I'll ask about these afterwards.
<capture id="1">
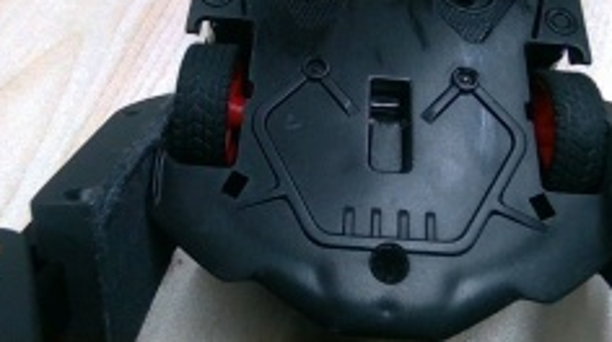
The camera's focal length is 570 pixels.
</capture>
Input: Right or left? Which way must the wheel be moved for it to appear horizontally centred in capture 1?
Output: Right
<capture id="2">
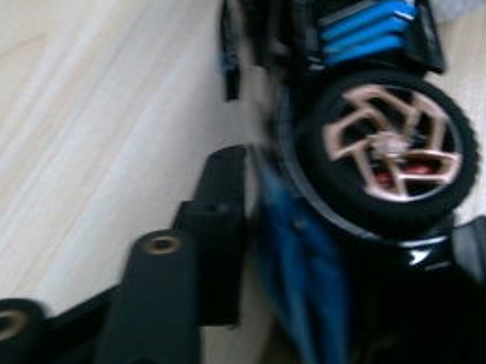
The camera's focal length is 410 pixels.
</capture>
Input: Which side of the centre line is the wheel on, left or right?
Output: Right
